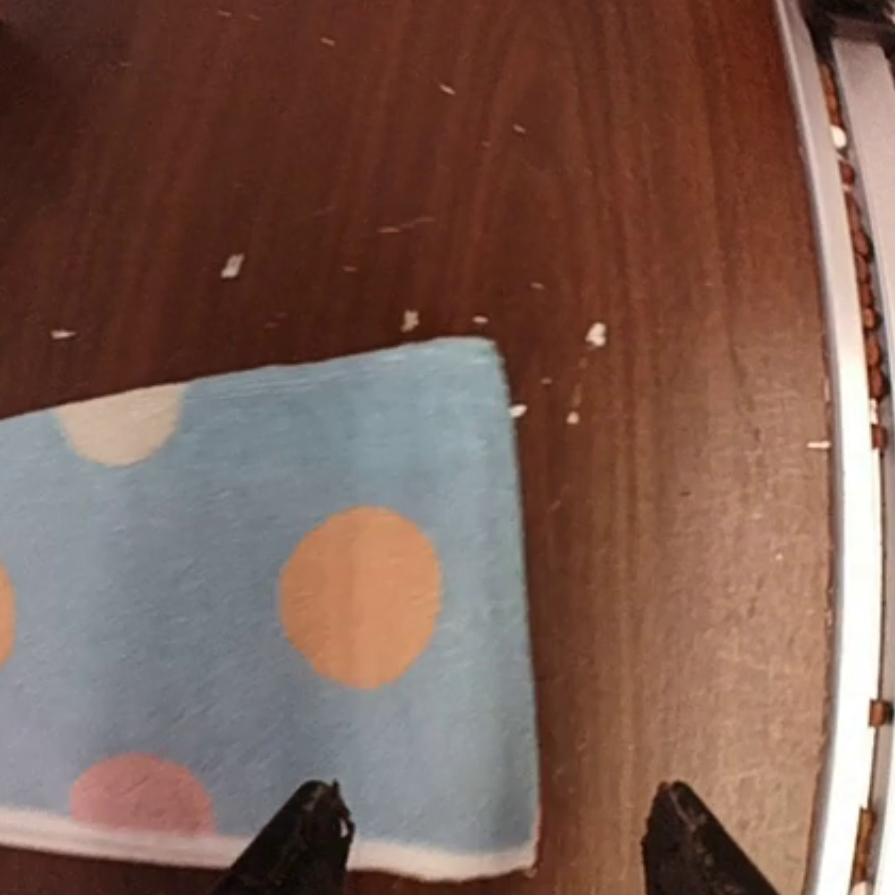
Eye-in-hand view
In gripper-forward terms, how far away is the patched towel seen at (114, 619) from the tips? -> 7.9 cm.
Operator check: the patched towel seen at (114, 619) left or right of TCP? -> Left.
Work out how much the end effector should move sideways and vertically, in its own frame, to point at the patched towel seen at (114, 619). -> Left 10.5 cm and down 3.0 cm.
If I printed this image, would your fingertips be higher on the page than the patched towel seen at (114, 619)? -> No.
